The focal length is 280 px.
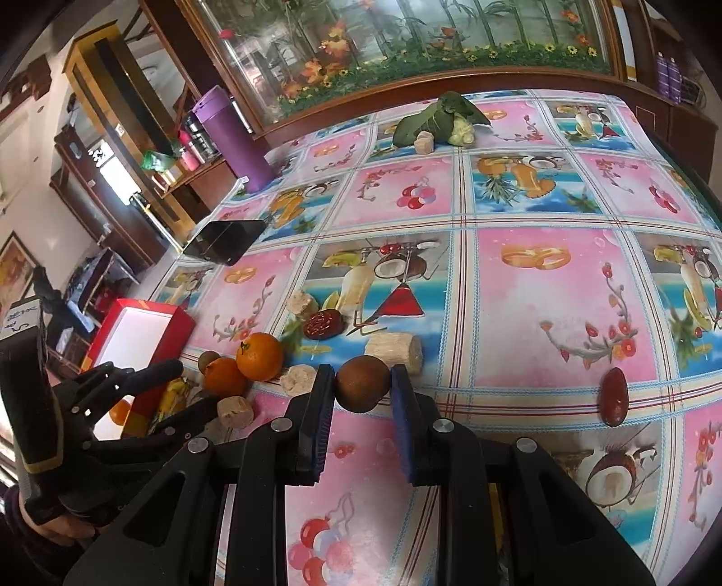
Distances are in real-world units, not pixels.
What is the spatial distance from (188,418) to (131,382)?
66mm

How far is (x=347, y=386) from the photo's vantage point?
11.4 cm

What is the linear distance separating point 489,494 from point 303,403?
67 mm

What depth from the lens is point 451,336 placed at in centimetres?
16.0

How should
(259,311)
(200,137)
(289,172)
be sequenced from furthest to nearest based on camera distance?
(200,137) > (289,172) > (259,311)

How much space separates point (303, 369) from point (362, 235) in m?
0.138

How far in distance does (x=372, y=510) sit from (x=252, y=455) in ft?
0.298

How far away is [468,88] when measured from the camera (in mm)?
800

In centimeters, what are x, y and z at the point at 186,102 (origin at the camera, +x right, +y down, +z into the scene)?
(-123.4, -142.2, 130.3)

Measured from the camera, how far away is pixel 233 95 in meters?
1.045

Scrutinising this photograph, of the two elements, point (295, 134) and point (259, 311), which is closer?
point (259, 311)

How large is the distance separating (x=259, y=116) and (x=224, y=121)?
110.8cm

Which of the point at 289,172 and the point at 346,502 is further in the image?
the point at 289,172

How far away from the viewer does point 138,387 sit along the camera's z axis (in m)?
0.156

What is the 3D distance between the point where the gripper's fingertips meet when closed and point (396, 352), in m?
0.025

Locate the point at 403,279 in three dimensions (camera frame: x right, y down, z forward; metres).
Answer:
(0.033, -0.016, 0.202)

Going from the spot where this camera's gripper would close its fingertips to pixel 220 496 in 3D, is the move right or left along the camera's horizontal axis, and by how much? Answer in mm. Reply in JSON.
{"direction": "left", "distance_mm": 41}

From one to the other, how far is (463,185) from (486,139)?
0.130 meters

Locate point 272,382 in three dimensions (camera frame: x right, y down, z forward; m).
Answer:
(-0.062, 0.059, 0.188)

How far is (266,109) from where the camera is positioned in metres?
1.173

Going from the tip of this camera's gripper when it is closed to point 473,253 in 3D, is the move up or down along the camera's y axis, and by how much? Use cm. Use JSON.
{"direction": "up", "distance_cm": 7.2}

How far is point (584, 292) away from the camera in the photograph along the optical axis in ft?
0.450

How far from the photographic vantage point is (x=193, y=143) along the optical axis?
1350 mm

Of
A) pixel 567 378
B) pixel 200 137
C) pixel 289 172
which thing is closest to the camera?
pixel 567 378

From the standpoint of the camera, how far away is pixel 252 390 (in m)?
0.191

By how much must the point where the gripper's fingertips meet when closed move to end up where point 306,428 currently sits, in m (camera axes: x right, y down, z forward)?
(-0.017, 0.002, -0.052)
